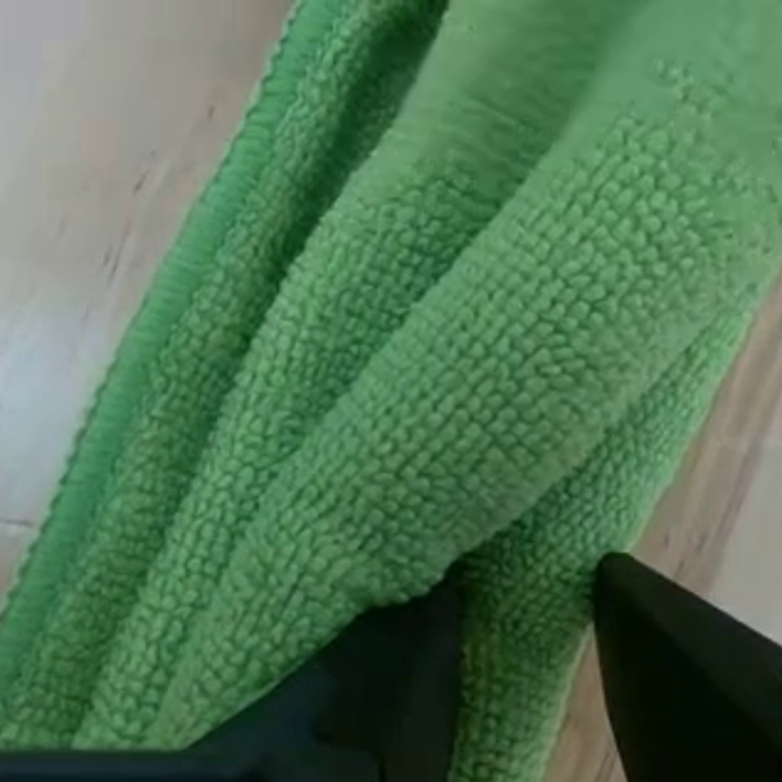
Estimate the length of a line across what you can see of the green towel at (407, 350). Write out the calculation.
Physical span: about 7.0 cm
Edge pixels: (180, 234), (663, 482)
Span in pixels = sqrt((663 - 180)^2 + (482 - 234)^2) = 543 px
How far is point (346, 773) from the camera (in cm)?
4.8
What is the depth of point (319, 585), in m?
0.085
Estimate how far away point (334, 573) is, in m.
0.085
